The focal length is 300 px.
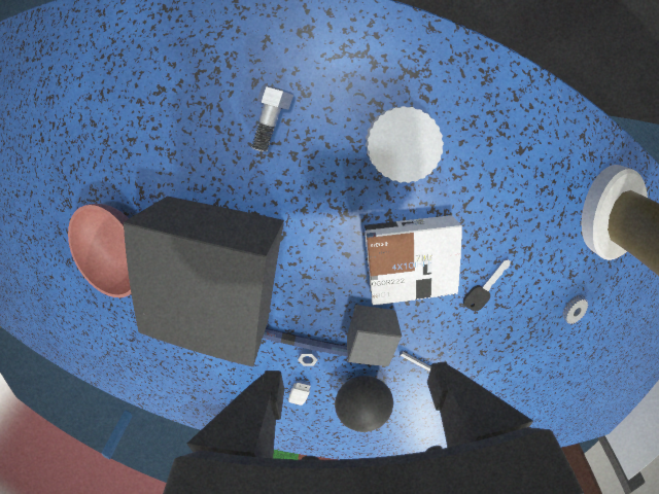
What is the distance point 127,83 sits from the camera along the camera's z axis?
171 millimetres

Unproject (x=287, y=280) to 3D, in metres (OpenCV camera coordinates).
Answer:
(-0.033, 0.027, 0.237)

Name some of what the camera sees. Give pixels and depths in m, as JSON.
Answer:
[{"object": "pencil", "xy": [305, 342], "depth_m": 0.253}, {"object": "block", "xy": [373, 336], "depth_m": 0.215}, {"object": "key", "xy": [482, 292], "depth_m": 0.233}, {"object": "cap", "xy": [404, 144], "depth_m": 0.174}, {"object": "bolt", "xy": [270, 114], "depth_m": 0.171}, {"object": "box", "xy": [413, 258], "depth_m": 0.201}]

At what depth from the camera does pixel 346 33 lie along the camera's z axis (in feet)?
0.524

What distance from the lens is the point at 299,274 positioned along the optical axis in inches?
9.22

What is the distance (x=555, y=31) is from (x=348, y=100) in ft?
2.063

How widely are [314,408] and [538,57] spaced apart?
3.098 feet

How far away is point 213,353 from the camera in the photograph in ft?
0.643

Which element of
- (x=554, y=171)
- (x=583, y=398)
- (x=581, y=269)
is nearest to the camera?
(x=554, y=171)

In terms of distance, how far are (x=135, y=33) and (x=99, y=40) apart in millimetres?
41

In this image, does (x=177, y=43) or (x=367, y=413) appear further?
(x=367, y=413)

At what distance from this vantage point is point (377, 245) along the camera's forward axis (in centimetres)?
19.7

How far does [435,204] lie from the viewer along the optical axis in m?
0.207

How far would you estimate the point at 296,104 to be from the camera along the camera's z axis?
0.594 feet

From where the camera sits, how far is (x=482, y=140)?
0.185 m

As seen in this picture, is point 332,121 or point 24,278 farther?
point 24,278

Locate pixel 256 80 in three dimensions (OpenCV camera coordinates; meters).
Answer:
(-0.048, -0.110, 0.174)

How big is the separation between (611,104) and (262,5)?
1.015 m
